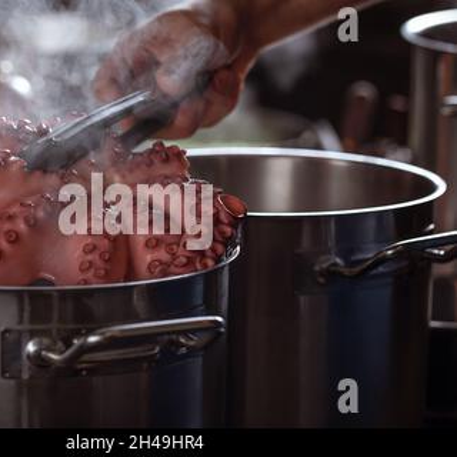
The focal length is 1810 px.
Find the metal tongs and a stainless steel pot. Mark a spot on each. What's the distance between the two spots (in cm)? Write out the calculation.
Metal tongs: at (97, 126), depth ~ 129.9 cm
Stainless steel pot: at (23, 347), depth ~ 116.8 cm
Offset across the image ~ 15.7 cm
Depth offset = 129.9 - 116.8 = 13.1 cm
Distance = sqrt(offset across the image**2 + depth offset**2) = sqrt(15.7**2 + 13.1**2) = 20.4 cm
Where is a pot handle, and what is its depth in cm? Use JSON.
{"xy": [124, 333], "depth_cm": 113.5}
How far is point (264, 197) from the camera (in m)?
1.63
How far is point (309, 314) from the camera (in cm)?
139.3
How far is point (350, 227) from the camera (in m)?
1.37
